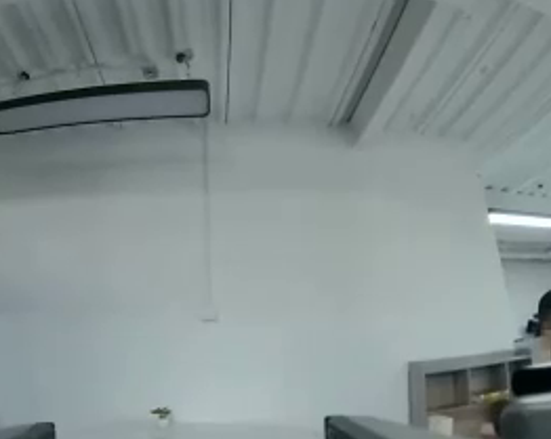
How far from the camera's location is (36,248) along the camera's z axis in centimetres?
148.0

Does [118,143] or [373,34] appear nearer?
[373,34]

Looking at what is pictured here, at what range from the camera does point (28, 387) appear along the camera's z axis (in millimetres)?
1166

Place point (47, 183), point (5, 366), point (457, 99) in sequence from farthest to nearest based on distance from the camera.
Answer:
1. point (457, 99)
2. point (47, 183)
3. point (5, 366)

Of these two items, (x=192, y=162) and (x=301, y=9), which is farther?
(x=192, y=162)

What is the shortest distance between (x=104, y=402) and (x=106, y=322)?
1.373ft

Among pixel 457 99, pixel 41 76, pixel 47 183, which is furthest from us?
pixel 457 99

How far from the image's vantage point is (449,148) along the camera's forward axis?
2.355 metres

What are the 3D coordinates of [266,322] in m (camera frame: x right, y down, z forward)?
(-0.035, 0.526, 1.581)

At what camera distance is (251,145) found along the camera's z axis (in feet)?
6.606

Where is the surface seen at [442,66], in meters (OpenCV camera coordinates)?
(0.984, -0.878, 1.764)

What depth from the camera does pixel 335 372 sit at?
1.546 m

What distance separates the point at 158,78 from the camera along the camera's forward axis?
5.257 feet

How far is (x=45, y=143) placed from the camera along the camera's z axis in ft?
5.826

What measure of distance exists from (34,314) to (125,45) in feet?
4.987

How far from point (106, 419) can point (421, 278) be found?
1.905m

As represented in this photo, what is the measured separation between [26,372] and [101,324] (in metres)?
0.521

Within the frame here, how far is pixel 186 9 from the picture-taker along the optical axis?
50.60 inches

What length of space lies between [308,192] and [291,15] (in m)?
0.956

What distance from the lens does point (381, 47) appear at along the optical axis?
1.629m

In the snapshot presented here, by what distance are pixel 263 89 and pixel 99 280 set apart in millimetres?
1437

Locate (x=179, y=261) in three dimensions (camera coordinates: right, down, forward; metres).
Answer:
(-0.504, 0.223, 1.623)
